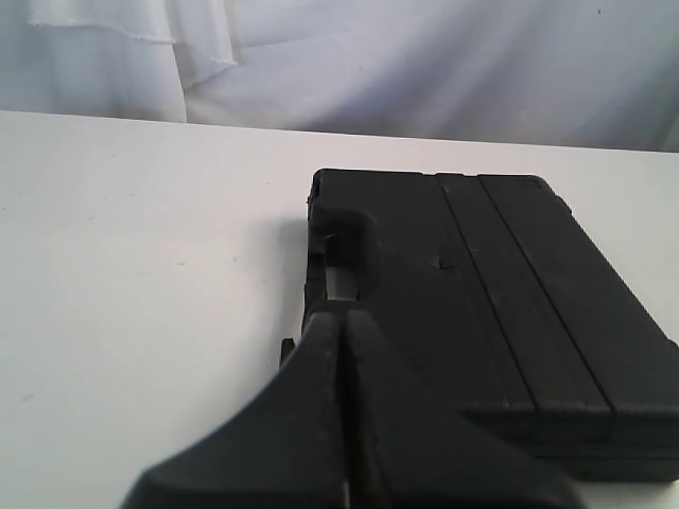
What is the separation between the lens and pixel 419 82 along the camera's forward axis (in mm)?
856

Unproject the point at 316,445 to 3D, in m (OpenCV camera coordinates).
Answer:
(-0.003, 0.026, 0.064)

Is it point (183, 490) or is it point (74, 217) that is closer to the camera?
point (183, 490)

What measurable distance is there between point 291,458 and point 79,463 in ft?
0.926

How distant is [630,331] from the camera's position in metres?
0.315

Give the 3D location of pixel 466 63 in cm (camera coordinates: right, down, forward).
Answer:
(20.7, -26.9, 84.3)

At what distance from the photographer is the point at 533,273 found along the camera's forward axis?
1.177 ft

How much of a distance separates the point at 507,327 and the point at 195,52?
72.1 cm

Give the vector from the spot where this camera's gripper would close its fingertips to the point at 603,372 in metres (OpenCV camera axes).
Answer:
(0.142, 0.045, 0.166)

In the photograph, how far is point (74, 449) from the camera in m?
0.294

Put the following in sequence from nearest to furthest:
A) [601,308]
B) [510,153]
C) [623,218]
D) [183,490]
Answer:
[183,490], [601,308], [623,218], [510,153]

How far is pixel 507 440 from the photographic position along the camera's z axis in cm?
26.8

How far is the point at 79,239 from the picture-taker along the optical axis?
462 millimetres

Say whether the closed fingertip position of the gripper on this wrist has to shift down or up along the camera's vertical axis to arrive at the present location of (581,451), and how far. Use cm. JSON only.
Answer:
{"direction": "down", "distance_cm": 8.3}

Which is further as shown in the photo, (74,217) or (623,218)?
(623,218)

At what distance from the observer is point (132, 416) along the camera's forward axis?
31.3 cm

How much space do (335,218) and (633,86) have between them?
69.0 centimetres

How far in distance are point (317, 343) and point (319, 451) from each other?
36mm

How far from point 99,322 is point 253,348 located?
0.114m

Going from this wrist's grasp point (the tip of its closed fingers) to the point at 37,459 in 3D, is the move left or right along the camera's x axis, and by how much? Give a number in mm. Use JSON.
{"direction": "left", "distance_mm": 165}

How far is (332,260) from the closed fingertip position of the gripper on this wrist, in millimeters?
313

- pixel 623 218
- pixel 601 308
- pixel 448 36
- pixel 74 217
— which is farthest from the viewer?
pixel 448 36

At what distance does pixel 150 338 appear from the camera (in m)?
0.366

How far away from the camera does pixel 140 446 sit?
0.297 m

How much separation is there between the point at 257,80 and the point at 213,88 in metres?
0.080

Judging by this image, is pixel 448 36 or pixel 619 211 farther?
pixel 448 36

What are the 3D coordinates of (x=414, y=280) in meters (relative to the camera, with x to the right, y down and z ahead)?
(0.050, 0.032, 0.340)
